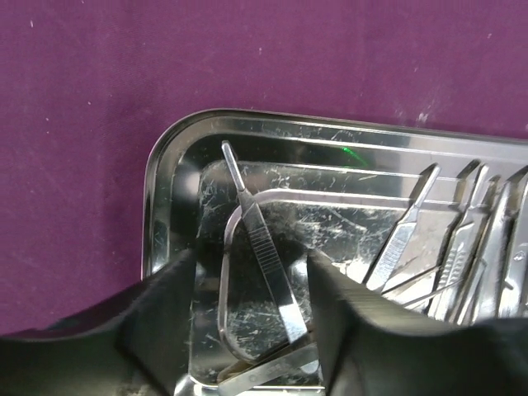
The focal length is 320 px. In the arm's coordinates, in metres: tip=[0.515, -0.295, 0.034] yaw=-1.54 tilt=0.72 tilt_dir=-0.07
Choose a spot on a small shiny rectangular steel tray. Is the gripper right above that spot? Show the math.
Small shiny rectangular steel tray: at (331, 181)
Spot straight below the gripper: (250, 247)
Error right in the image ≈ 0.039 m
Error up in the image ≈ 0.032 m
Image right, in the arm's axes = (cos(yaw), sin(yaw)) = (cos(-1.54), sin(-1.54)) = (0.031, -1.000)
Image up, in the arm's axes = (-sin(yaw), cos(yaw)) = (1.000, 0.031)
Move = error right × image right + error up × image up = 0.039 × (0.031, -1.000) + 0.032 × (1.000, 0.031) = (0.033, -0.038) m
Target = tip + move = (0.515, -0.295) + (0.033, -0.038) = (0.548, -0.333) m
Length of the move = √(0.033² + (-0.038)²) = 0.050 m
Lined up (within 0.02 m)? 0.050 ≥ 0.02, so no
